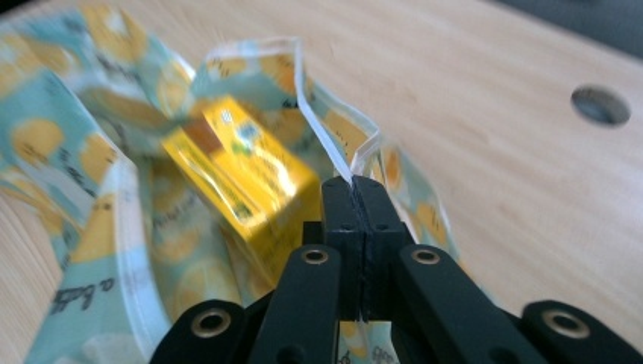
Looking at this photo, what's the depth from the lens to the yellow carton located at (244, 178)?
Seen from the camera, the yellow carton located at (244, 178) lies at a depth of 126 millimeters.
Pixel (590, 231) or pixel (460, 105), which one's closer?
When pixel (460, 105) and pixel (590, 231) are compared by distance to the camera, the closer is pixel (590, 231).
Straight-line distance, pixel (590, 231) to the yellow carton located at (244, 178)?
Pixel (590, 231) and the yellow carton located at (244, 178) sit about 259 millimeters from each other.
